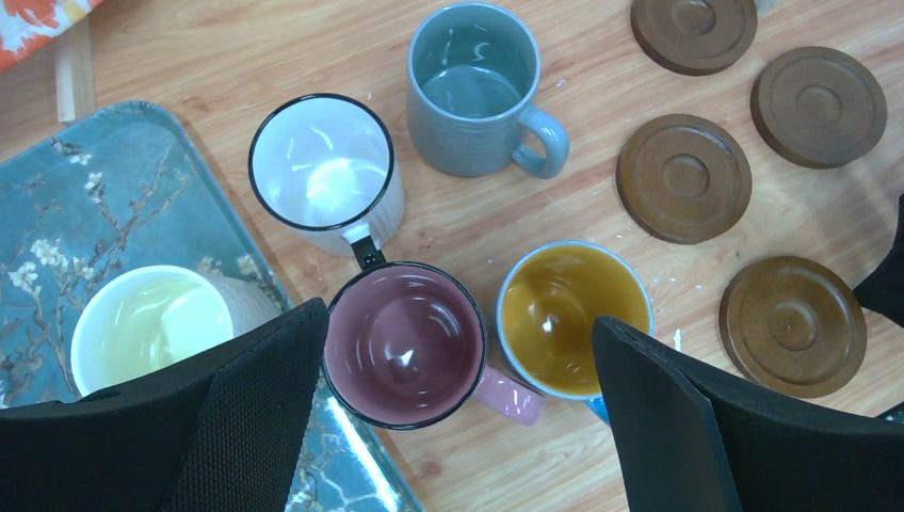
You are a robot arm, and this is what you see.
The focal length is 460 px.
(1) In the camera's view, which direction should the gripper travel to get farther from the pink mug located at (406, 368), left or right?
A) right
B) left
Solution: A)
(2) Which is safer from a crop that removes the bottom part of the photo, the pink mug located at (406, 368) or the grey-blue cup located at (472, 52)?
A) the pink mug
B) the grey-blue cup
Solution: B)
(3) Would you agree or disagree with calling it a mistake to say the pink mug located at (406, 368) is left of the gripper from the camera's view?
A) disagree
B) agree
Solution: A)
